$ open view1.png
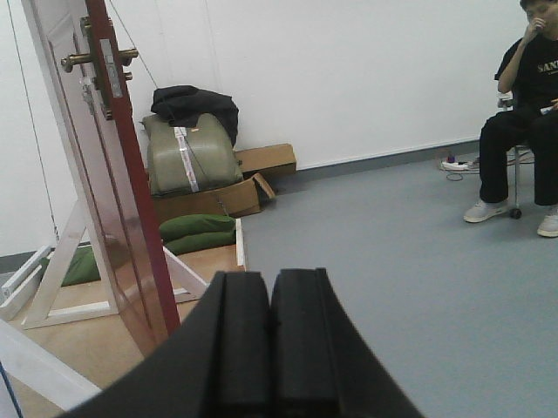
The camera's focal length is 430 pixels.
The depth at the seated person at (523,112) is 2.23m.
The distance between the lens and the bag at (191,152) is 2.91m.
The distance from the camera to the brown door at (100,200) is 1.49m.
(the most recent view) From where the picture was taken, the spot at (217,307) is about 0.10m away.
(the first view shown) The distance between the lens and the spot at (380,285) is 1.92m.
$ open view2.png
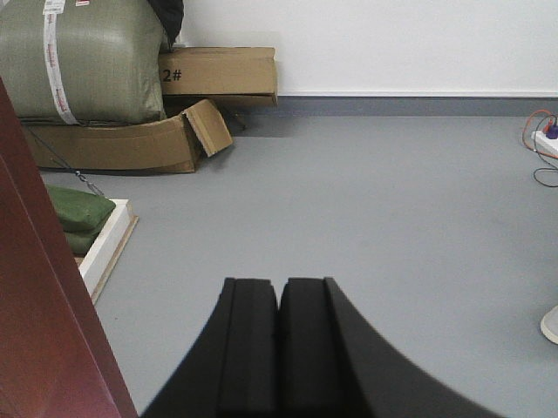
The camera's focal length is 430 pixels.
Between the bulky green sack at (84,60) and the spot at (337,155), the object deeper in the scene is the spot at (337,155).
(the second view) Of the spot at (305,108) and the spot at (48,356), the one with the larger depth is the spot at (305,108).
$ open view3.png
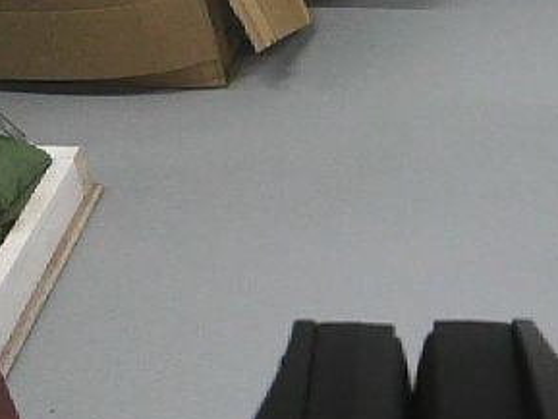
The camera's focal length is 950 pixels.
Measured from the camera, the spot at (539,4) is 1.99m away.
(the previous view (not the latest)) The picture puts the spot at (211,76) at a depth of 1.87m.
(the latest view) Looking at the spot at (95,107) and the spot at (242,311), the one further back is the spot at (95,107).
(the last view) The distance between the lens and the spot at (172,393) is 1.31m.
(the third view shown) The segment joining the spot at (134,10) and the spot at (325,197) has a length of 0.49m.
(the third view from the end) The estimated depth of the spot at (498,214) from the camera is 2.44m.
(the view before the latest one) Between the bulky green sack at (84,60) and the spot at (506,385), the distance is 1.66m.
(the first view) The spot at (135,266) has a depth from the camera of 1.29m.
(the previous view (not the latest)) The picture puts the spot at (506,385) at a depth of 1.06m.
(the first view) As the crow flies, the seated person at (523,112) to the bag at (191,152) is 1.95m.
